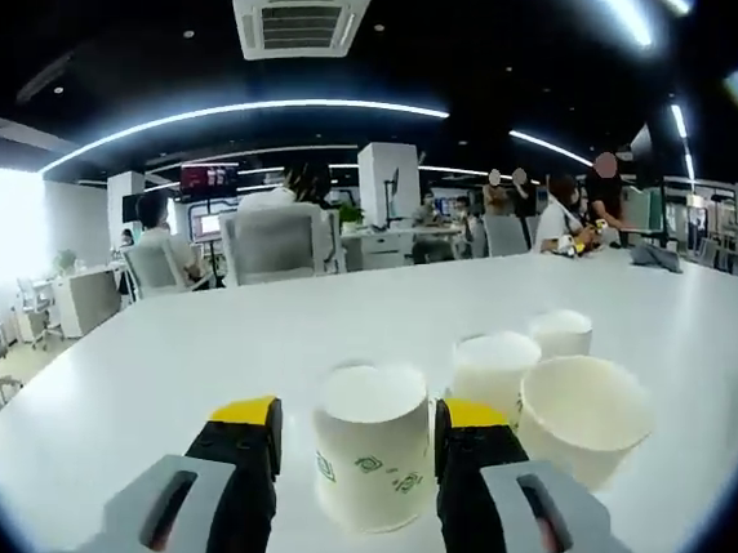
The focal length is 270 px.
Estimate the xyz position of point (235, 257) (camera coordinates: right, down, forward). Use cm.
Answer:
(-57.5, -8.4, 108.0)

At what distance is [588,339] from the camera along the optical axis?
0.136 meters

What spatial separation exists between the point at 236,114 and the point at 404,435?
4.547 metres

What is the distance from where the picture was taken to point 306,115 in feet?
12.174

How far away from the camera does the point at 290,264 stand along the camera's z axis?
116.2 cm

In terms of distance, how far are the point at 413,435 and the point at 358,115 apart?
4591 millimetres

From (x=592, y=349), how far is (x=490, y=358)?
0.253m

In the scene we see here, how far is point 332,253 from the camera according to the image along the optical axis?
1.383 metres

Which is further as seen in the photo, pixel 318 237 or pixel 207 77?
pixel 207 77

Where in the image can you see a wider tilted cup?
(578, 415)

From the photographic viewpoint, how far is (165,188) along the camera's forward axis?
4.785 metres

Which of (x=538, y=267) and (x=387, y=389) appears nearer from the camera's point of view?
(x=387, y=389)

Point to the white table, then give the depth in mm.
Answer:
(149, 366), 268 mm

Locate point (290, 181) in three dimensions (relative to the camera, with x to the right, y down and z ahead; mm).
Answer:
(-324, -398, 1058)

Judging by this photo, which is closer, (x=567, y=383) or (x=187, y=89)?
(x=567, y=383)

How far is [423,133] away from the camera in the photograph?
4580mm

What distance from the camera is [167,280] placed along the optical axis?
130.4cm

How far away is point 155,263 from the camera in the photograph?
4.079 feet

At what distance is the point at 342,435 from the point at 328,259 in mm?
1304
